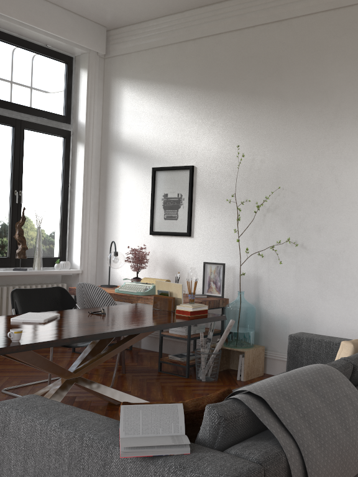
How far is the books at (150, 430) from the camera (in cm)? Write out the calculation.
Edges: (119, 441), (190, 442)
Actual size ~ 24.6 cm
Size in the image = sqrt((190 - 119)**2 + (442 - 441)**2) = 71 px
Focal length ~ 550 px
Distance from the camera = focal length * actual size / size in the image = 550 * 24.6 / 71 = 190.6 cm
